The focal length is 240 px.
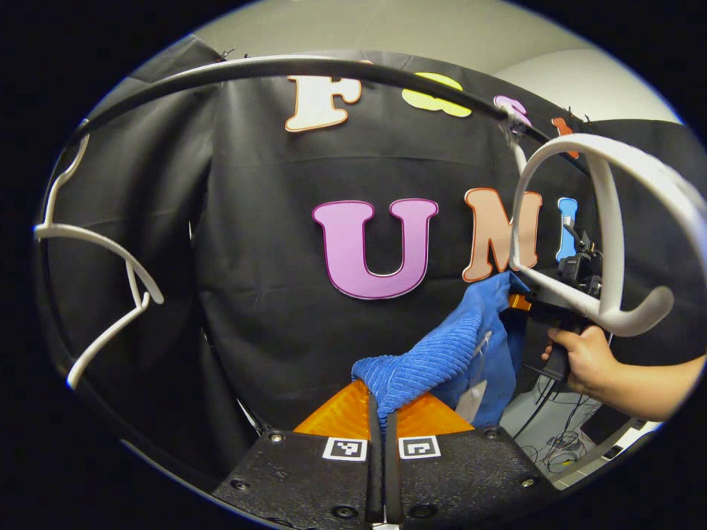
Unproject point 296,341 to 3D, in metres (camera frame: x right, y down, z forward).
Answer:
(-0.151, 0.220, 0.566)

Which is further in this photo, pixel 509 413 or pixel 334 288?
pixel 509 413

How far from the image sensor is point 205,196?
0.466 meters

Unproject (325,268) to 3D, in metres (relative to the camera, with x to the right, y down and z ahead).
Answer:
(-0.067, 0.009, 0.552)

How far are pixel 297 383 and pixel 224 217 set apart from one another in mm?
535

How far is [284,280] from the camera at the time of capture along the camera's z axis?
540mm

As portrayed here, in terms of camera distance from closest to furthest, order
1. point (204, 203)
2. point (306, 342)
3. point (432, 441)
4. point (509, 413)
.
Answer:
point (432, 441), point (204, 203), point (306, 342), point (509, 413)

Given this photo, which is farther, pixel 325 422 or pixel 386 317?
pixel 386 317

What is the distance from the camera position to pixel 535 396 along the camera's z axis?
91.7cm

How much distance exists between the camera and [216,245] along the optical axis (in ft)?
1.623

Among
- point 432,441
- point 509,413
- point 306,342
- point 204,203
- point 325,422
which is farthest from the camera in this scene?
point 509,413

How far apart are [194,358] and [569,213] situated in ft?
4.189

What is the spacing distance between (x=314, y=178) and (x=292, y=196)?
0.227 ft

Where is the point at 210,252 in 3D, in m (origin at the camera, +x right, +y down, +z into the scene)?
(-0.348, -0.034, 0.493)

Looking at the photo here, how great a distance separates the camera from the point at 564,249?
0.596 meters

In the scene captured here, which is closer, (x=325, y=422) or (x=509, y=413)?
(x=325, y=422)

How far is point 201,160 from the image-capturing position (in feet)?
1.375

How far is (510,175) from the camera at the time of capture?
1.864 feet

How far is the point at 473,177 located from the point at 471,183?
1.02 inches

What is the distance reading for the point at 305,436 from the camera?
63 millimetres

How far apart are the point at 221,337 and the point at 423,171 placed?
0.716 meters

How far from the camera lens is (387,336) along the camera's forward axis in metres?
0.603

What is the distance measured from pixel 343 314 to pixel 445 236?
0.348 meters
